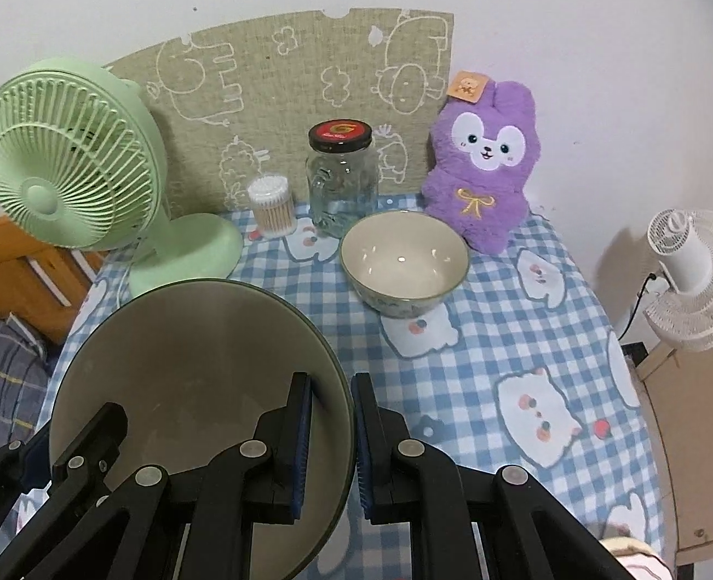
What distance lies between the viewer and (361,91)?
371 mm

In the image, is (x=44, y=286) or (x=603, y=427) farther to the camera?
(x=44, y=286)

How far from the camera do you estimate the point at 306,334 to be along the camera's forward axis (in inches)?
4.57

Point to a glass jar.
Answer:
(343, 185)

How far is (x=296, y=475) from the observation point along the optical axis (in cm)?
6.9

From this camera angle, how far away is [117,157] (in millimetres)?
194

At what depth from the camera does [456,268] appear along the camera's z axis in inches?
12.69

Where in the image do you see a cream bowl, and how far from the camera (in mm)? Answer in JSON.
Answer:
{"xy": [404, 262], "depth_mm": 364}

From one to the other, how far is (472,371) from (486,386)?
0.02 meters

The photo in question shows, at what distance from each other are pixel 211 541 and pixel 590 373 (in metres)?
0.38

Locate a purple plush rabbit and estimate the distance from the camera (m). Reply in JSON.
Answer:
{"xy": [483, 180], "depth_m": 0.354}

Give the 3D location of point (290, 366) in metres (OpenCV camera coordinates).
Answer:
(-0.025, 0.030, 0.127)

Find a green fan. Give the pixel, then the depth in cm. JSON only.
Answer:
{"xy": [75, 169], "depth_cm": 17.5}

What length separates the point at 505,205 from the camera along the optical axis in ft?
1.20

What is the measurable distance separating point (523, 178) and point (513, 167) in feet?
0.08

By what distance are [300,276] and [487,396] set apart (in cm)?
24.5

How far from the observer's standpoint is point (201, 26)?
275mm

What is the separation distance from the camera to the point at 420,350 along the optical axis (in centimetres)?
32.6

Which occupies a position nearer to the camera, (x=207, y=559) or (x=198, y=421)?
(x=207, y=559)

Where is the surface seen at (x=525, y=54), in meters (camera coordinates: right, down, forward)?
(0.231, -0.309, 0.324)

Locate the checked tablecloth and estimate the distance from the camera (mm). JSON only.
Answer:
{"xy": [496, 339], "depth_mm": 330}

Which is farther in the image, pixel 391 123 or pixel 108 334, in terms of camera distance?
pixel 391 123
